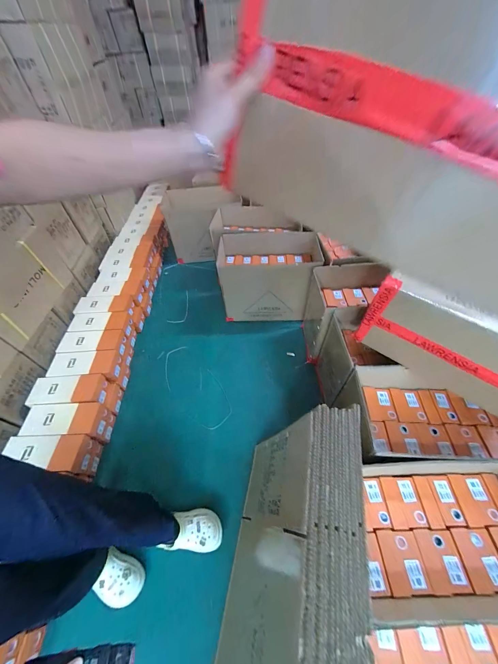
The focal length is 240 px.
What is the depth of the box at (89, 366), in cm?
116.3
